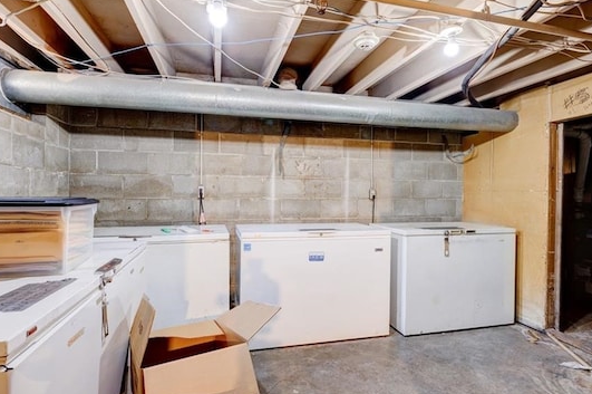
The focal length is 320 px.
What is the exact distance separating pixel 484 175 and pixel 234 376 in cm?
312

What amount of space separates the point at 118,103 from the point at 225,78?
106 centimetres

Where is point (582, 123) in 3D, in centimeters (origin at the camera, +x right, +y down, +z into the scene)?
(308, -79, 340)

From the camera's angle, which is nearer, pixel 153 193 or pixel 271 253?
pixel 271 253

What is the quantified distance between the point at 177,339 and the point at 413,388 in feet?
4.70

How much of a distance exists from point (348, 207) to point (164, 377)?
2.42 metres

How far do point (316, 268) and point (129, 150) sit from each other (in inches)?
75.3

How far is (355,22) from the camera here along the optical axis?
1784 millimetres

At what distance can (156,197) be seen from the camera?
2.94 meters

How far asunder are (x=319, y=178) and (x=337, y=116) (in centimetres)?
81

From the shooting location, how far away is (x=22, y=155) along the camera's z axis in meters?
2.10

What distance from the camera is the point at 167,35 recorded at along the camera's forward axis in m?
2.24

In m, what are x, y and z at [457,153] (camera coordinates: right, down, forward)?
(1.81, -0.49, 3.57)

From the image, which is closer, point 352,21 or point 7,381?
point 7,381

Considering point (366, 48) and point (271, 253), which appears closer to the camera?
point (366, 48)

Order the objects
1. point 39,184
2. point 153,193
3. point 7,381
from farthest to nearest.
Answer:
1. point 153,193
2. point 39,184
3. point 7,381

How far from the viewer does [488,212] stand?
3.27 m

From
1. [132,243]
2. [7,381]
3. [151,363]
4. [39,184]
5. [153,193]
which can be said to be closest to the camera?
[7,381]

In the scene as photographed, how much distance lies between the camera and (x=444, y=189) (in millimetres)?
3584

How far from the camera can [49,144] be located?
2443mm

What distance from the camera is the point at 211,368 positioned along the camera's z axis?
1317mm

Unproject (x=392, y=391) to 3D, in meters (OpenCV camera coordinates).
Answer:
(0.59, 1.18, 1.96)

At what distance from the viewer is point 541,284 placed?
9.01 ft
